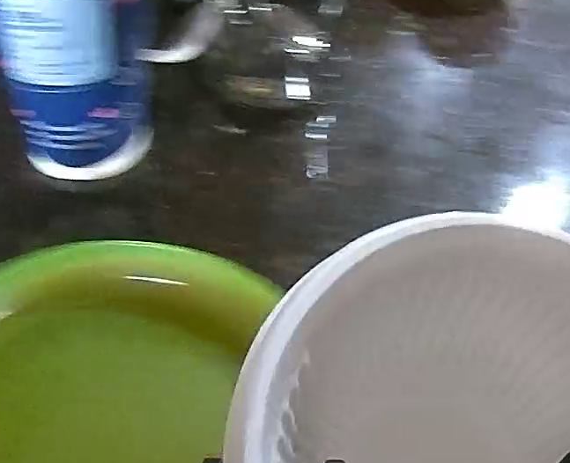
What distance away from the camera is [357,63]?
0.41 m

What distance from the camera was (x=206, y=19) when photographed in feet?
1.21

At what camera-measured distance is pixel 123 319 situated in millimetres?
267

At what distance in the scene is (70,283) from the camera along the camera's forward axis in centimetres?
26.0

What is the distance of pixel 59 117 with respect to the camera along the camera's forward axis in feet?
0.96

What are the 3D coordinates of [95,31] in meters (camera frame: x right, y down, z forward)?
(-0.079, -0.087, 0.263)

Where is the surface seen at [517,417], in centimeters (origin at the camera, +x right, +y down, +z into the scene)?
(6.9, 5.3, 17.9)

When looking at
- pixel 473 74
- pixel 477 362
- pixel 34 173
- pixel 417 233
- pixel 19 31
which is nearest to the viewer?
pixel 417 233

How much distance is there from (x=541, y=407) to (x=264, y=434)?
9.6cm

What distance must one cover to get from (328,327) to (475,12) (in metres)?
0.40

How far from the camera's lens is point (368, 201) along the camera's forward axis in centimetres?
34.1

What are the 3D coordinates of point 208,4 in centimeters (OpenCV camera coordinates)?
(-4.3, -13.0, 35.9)

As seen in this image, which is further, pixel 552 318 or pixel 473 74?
pixel 473 74

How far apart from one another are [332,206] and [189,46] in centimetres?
13.2

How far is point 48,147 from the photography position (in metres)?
0.31

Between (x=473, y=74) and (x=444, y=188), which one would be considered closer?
(x=444, y=188)

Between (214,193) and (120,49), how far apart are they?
90 millimetres

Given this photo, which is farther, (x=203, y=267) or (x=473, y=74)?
(x=473, y=74)

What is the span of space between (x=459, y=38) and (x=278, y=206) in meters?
0.21

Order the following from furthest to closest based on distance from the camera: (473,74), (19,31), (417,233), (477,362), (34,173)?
(473,74) → (34,173) → (19,31) → (477,362) → (417,233)

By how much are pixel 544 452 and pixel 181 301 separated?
155mm

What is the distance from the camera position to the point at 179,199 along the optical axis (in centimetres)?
33.2

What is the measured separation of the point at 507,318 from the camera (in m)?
0.17
